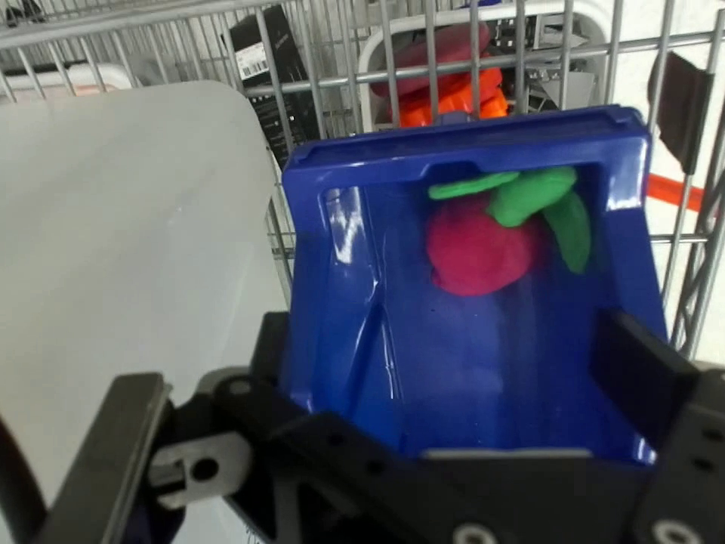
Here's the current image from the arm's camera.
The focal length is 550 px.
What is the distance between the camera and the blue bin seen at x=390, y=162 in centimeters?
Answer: approx. 22.2 centimetres
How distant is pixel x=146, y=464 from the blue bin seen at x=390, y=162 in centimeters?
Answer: approx. 15.6 centimetres
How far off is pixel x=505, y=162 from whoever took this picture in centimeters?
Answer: approx. 21.5 centimetres
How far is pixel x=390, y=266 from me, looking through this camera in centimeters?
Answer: approx. 27.6 centimetres
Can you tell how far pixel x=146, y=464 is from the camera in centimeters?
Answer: approx. 9.4 centimetres
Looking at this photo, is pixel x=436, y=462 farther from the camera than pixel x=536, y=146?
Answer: no
